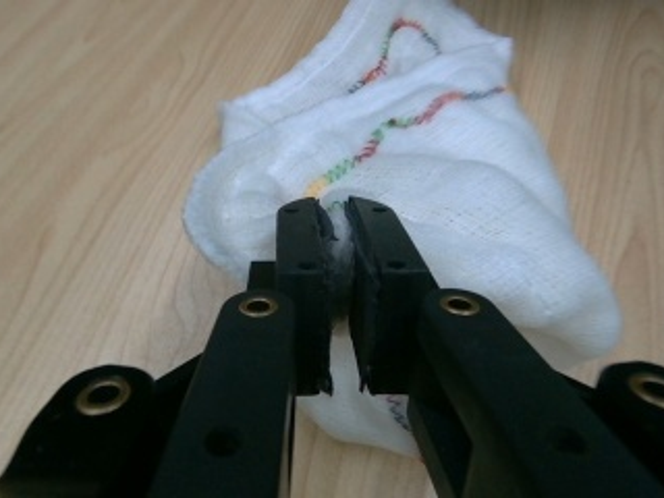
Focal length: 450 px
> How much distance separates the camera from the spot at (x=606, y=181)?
about 20.2 centimeters
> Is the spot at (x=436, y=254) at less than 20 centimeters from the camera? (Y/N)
Y
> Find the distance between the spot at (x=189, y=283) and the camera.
about 17.6 centimeters
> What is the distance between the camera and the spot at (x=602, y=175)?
about 20.4 centimeters
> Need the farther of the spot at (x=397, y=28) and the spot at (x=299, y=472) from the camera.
the spot at (x=397, y=28)
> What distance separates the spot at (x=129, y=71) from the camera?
about 24.0 centimeters
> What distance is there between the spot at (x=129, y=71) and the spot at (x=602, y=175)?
about 24.1 centimeters
